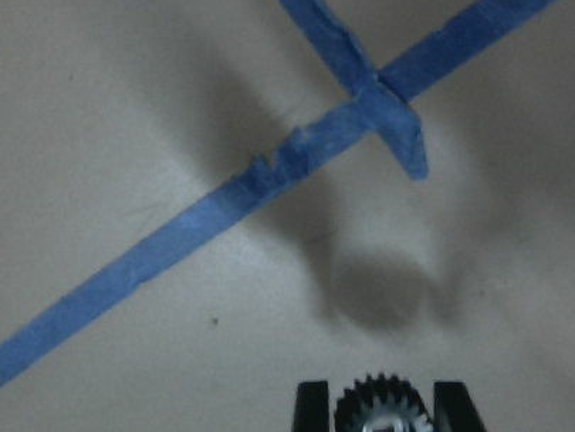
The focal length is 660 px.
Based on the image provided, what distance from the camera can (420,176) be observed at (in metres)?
0.155

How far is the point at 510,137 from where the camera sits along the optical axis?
15.0 centimetres

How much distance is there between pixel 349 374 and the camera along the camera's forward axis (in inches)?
7.20

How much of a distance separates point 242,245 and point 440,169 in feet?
0.173

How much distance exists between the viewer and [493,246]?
0.533 feet

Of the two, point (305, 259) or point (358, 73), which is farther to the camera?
point (305, 259)

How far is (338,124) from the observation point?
0.494 feet

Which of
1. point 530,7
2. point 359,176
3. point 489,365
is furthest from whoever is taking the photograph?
point 489,365

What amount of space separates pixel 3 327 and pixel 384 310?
3.97 inches

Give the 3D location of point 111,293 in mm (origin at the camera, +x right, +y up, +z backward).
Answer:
(-45, -20, -175)

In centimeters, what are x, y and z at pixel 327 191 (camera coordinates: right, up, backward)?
(1.0, 0.6, -15.8)

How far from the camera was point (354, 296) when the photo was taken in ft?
0.562

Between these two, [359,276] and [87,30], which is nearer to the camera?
[87,30]

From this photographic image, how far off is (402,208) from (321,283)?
1.16 inches

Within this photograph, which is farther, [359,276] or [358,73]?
[359,276]

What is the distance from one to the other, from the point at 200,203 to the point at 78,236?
32mm

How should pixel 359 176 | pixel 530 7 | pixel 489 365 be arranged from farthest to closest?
pixel 489 365 > pixel 359 176 > pixel 530 7

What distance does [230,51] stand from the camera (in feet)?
0.474

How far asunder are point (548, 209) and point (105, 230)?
0.109m

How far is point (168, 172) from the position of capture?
0.521ft

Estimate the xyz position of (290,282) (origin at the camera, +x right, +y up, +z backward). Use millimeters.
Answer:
(1, -17, -171)

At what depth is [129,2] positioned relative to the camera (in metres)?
0.141
